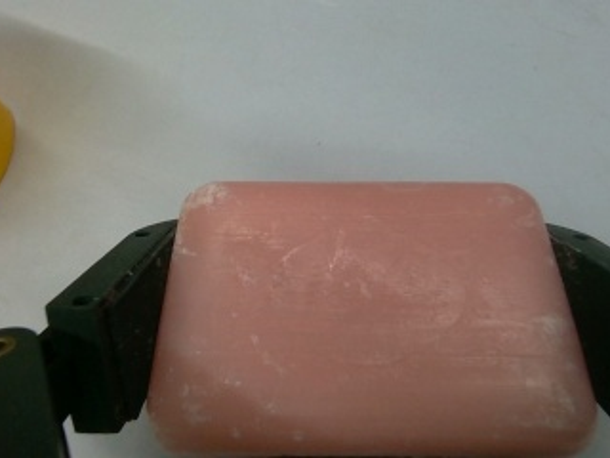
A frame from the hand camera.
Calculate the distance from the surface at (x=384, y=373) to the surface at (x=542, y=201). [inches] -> Just about 3.1in.
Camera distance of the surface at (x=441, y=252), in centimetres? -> Somewhere near 7.7cm.
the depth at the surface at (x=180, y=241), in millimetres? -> 82mm from the camera.
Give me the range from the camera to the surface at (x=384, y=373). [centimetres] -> I'd estimate 6.7cm.
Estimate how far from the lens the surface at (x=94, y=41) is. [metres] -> I'd say 0.156m.
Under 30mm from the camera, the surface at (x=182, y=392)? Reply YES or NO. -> NO
